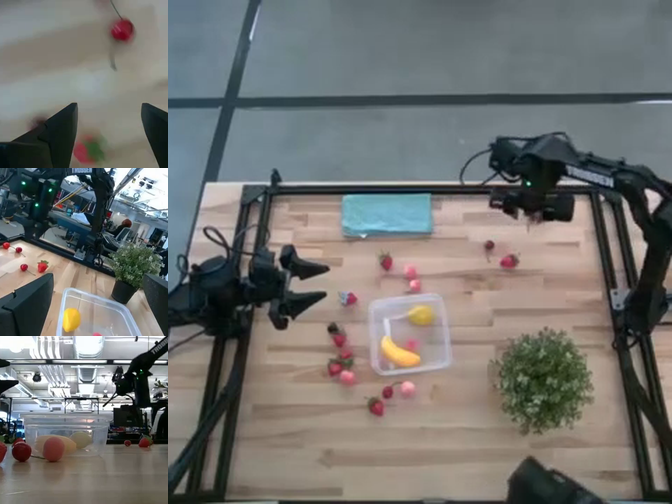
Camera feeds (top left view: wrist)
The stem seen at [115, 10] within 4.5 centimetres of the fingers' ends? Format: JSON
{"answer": false}

